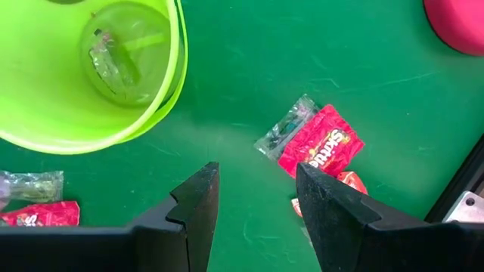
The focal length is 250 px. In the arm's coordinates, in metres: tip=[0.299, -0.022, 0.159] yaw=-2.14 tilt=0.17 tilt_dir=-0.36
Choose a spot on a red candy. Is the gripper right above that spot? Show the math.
Red candy: at (321, 147)
Where the gripper would land: (256, 123)
Error right in the picture ≈ 0.071 m
Error up in the picture ≈ -0.024 m
Picture right, in the arm's axes = (cos(yaw), sin(yaw)) = (cos(-2.14), sin(-2.14)) = (-0.539, -0.842)
Picture up, in the arm's axes = (-sin(yaw), cos(yaw)) = (0.842, -0.539)
Move = error right * picture right + error up * picture up = 0.071 * (-0.539, -0.842) + (-0.024) * (0.842, -0.539) = (-0.058, -0.047) m
Goal = tip + move = (0.299, -0.022) + (-0.058, -0.047) = (0.241, -0.069) m
Length of the move = sqrt((-0.058)^2 + (-0.047)^2) = 0.075 m
Lined up (within 0.02 m)? 0.075 >= 0.02, so no
